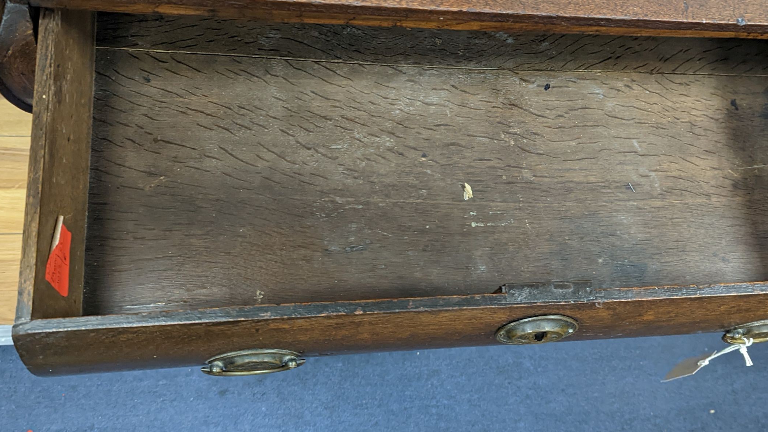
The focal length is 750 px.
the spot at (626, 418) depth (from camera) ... 0.938m
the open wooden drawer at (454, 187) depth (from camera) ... 0.699m
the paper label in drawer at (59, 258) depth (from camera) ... 0.535m
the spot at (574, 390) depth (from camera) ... 0.941m
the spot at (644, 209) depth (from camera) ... 0.725m
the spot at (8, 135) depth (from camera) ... 0.889m
